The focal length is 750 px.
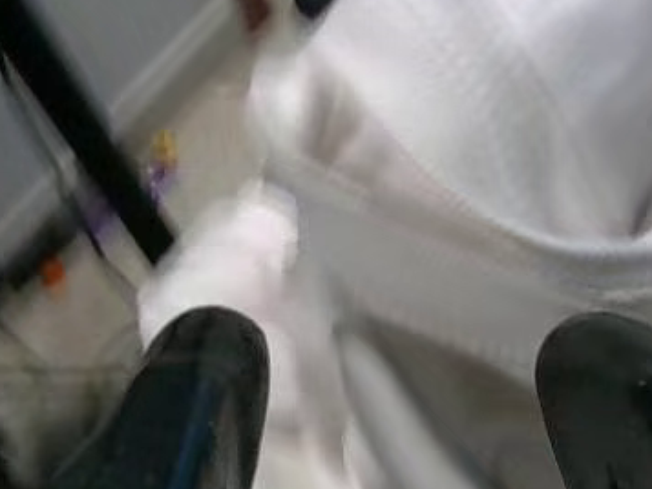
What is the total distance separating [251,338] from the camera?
0.304 feet

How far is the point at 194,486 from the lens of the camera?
63 millimetres

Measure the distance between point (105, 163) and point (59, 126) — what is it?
4.8 cm

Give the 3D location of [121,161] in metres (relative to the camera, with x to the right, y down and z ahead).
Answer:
(-0.167, -0.067, 0.621)

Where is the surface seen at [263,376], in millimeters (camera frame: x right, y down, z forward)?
(-8, 17, 94)

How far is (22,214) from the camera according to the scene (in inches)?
41.28

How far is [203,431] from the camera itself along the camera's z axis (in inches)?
2.69

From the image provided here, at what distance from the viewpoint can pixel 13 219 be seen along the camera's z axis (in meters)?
1.04

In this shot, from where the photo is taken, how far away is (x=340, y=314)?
0.14 meters

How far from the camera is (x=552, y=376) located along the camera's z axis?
0.305 ft

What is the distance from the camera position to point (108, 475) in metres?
0.06

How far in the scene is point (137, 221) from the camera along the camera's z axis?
65.9 centimetres

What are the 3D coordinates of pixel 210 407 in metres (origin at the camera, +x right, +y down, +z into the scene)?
(-0.011, 0.016, 0.072)
